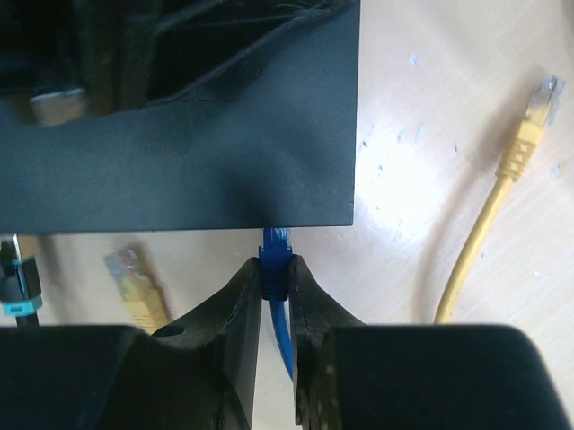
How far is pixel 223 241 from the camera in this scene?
0.16m

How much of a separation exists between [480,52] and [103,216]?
0.515 ft

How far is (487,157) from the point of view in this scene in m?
0.15

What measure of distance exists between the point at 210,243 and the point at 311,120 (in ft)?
0.25

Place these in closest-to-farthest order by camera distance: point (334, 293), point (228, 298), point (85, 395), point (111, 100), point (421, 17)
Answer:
point (85, 395) → point (111, 100) → point (228, 298) → point (421, 17) → point (334, 293)

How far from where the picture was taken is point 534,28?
14.3 centimetres

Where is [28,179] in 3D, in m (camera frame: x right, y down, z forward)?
(-0.081, -0.011, 0.110)

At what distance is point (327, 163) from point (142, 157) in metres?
0.06

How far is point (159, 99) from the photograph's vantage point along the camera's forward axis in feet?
0.26

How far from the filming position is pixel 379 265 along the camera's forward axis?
0.17 meters

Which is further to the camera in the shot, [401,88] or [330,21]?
[401,88]

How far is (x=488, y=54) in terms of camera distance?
14.4cm

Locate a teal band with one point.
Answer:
(19, 308)

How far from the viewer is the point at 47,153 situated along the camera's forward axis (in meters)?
0.11

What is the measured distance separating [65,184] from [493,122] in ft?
0.55

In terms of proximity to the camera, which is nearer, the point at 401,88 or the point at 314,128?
the point at 314,128

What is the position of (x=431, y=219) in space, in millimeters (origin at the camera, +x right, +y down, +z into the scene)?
(66, 2, 161)

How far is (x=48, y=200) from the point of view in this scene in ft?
0.37
